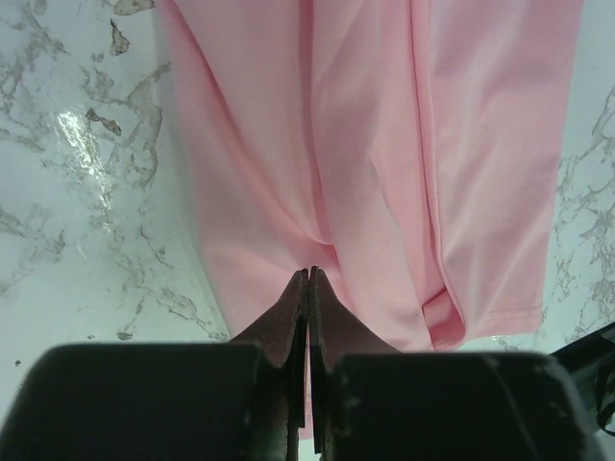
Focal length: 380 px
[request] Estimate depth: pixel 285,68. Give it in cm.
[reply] 15
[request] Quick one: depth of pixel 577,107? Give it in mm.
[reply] 227
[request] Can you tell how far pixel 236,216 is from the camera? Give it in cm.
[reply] 17
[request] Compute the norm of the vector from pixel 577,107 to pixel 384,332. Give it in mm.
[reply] 180
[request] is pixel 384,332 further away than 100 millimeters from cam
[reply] yes
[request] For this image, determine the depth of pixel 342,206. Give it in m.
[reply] 0.17
